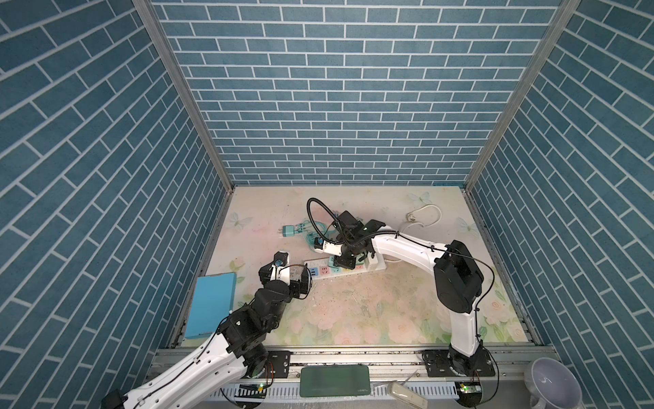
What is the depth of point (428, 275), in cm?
94.3
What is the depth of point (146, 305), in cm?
73.4
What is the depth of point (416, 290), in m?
0.91
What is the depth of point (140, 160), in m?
0.72
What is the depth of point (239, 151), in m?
1.12
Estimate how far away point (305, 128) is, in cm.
103.3
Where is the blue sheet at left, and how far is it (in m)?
(212, 300), 0.850 m
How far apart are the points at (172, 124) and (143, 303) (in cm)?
57.4
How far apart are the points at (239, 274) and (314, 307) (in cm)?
31.4
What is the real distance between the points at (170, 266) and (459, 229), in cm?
111.6
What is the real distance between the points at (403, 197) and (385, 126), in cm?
35.7
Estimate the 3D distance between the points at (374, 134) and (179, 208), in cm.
79.5
